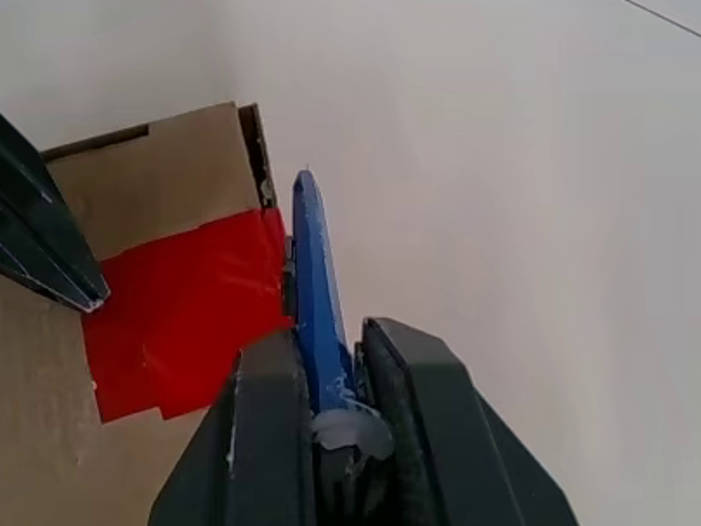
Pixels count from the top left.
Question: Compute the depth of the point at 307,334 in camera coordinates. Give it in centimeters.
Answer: approximately 9.1 cm

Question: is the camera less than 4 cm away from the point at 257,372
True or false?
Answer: false

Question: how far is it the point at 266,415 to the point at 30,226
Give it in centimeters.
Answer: approximately 11.8 cm

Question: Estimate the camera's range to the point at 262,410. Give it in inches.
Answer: approximately 2.8 in

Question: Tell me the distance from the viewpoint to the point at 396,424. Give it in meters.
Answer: approximately 0.075 m

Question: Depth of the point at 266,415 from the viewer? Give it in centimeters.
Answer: approximately 7.0 cm

